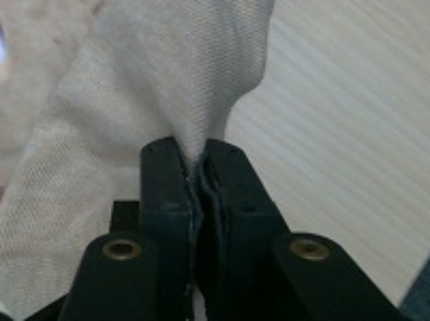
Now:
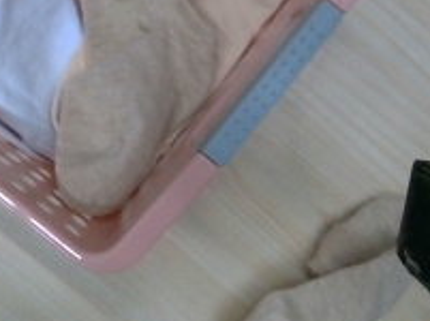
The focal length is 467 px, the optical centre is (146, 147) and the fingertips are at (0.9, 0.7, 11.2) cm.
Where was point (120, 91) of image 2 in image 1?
[37, 94]
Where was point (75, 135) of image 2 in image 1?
out of view
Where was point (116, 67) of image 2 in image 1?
[34, 74]
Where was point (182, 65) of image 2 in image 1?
[92, 70]
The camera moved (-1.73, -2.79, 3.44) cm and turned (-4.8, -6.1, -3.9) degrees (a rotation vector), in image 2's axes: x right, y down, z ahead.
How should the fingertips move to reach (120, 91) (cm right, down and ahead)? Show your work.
Same point in image 1: (37, 94)
Lens distortion: small
Without the rotation = (37, 94) rotated by (4.8, 6.1, 3.9) degrees = (92, 50)
Shift in y = 50 - 91 = -41 px
Pixels from centre = 50 - 147 = -97 px
Depth = (focal length * move down - pixels from centre * move ahead) / shift = (467 * (-2.79) - (-97) * 3.44) / (-41) = (-1302.93 - (-333.68)) / (-41) = -969.25 / (-41) = 23.6 cm
Right of the camera = (x - centre x) * depth / focal length = (120 - 146) * 23.6 / 467 = -1.3 cm
Down from the camera = (y - centre y) * depth / focal length = (91 - 147) * 23.6 / 467 = -2.8 cm
From the fingertips = (right, down, depth) - fingertips = (-1.3, -2.8, 23.6) - (0.9, 0.7, 11.2) = (-2.2, -3.5, 12.4) cm
Between the fingers? no
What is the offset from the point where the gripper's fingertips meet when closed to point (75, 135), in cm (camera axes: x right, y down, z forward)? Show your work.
Same point in image 1: out of view, so can't triangulate
Estimated depth ~ 22.9 cm
Right of the camera = (x - centre x) * depth / focal length = (75 - 146) * 22.9 / 467 = -3.5 cm
Down from the camera = (y - centre y) * depth / focal length = (135 - 147) * 22.9 / 467 = -0.6 cm
From the fingertips = (right, down, depth) - fingertips = (-3.5, -0.6, 22.9) - (0.9, 0.7, 11.2) = (-4.4, -1.3, 11.7) cm
Between the fingers? no
